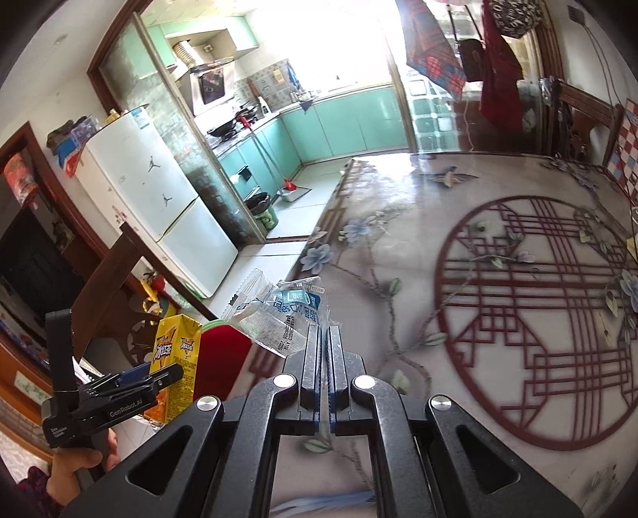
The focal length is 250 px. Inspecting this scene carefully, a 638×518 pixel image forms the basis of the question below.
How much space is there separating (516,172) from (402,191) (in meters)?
0.286

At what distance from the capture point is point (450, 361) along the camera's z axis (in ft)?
0.748

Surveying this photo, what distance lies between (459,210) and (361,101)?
2261mm

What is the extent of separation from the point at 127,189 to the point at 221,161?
85.0cm

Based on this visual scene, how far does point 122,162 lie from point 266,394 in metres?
1.632

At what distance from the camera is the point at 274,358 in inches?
12.31

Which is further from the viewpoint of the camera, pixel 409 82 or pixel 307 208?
pixel 307 208

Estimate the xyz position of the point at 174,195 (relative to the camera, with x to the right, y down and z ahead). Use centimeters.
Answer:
(-97.1, -49.1, 138.0)

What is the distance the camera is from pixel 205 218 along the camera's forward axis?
1.641m

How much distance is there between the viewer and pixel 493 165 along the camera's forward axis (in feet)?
1.399

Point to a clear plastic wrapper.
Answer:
(279, 314)

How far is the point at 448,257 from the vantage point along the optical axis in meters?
0.321

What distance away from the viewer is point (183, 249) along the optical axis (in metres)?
1.485

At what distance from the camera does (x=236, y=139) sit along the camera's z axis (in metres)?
1.876

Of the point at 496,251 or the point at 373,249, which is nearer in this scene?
the point at 496,251

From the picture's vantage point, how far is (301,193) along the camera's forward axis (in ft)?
7.470

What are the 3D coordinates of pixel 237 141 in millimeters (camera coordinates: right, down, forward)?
(-720, -1117, 1856)

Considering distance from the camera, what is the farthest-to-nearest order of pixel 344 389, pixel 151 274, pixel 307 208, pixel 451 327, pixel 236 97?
1. pixel 236 97
2. pixel 307 208
3. pixel 151 274
4. pixel 451 327
5. pixel 344 389
